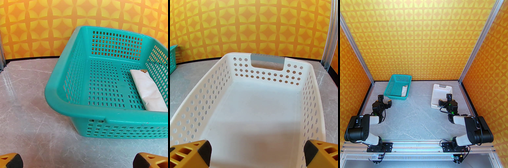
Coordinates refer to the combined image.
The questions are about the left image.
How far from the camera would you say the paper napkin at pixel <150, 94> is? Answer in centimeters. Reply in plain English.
Looks like 25.2 cm.
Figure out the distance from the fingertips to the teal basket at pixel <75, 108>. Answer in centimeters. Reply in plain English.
The teal basket at pixel <75, 108> is 4.3 cm away.
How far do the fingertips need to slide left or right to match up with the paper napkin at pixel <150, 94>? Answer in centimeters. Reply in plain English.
Looks like 18.0 cm right.
